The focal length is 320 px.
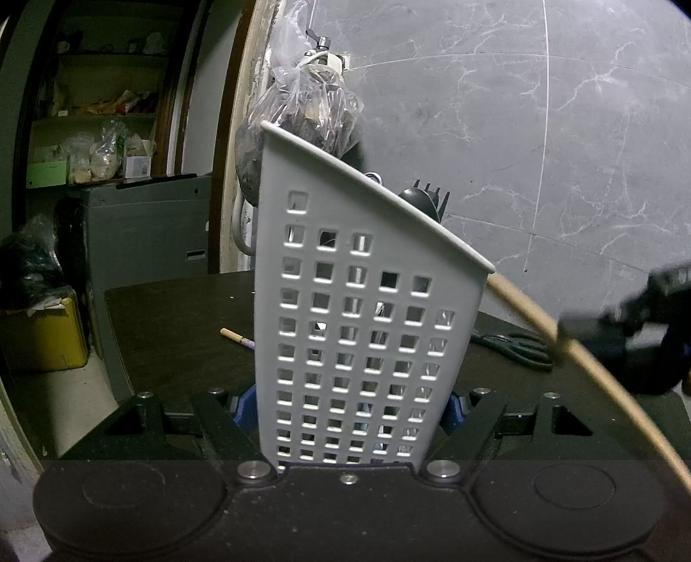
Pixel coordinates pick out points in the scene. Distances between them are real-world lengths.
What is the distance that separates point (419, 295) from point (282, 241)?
0.038m

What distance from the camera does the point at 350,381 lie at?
9.7 cm

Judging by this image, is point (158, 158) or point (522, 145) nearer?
point (522, 145)

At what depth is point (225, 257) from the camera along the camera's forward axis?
80.2 centimetres

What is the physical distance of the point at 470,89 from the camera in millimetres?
433

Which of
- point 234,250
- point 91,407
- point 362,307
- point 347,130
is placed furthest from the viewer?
point 91,407

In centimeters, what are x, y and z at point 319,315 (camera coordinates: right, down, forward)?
(-0.8, 0.5, 9.0)

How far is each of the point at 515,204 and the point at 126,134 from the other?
1908 mm

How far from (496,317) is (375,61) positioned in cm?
56.4

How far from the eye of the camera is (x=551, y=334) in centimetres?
16.3

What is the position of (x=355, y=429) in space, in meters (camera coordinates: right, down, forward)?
(0.003, 0.046, 0.107)

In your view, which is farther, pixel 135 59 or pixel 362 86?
pixel 135 59

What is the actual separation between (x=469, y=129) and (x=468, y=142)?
0.023 m

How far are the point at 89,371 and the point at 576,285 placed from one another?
176.3 cm

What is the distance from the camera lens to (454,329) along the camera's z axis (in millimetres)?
86

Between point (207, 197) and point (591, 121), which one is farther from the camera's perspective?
point (207, 197)

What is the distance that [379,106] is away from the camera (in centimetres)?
56.6

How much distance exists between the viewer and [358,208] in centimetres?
7.8

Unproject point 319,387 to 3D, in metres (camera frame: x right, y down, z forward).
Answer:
(-0.009, 0.028, 0.099)

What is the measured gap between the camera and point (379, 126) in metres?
0.574

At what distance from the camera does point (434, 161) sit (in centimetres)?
51.2

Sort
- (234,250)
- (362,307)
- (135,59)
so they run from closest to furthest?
(362,307) < (234,250) < (135,59)
